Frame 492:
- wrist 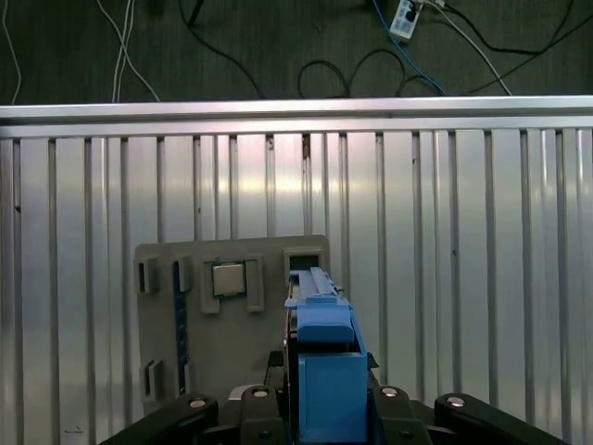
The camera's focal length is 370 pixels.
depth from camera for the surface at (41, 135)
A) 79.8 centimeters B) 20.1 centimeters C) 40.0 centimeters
C)
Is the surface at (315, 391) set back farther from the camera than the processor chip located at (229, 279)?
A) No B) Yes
A)
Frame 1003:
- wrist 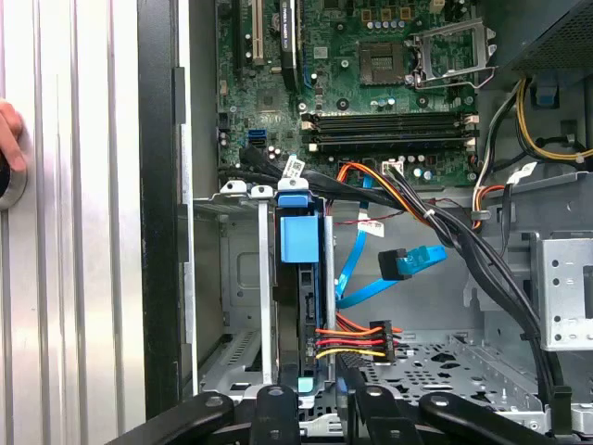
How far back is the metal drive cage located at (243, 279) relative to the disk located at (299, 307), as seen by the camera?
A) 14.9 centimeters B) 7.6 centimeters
A)
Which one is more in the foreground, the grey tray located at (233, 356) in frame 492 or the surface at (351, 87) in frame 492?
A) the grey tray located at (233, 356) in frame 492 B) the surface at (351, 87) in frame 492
A)
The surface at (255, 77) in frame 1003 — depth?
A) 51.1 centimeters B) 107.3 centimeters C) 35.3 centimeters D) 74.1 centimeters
C)
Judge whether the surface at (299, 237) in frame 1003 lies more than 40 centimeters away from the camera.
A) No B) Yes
A)
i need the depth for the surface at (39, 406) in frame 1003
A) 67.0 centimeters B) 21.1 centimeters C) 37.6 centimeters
C)
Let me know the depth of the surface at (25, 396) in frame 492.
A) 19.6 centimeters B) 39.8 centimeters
B)
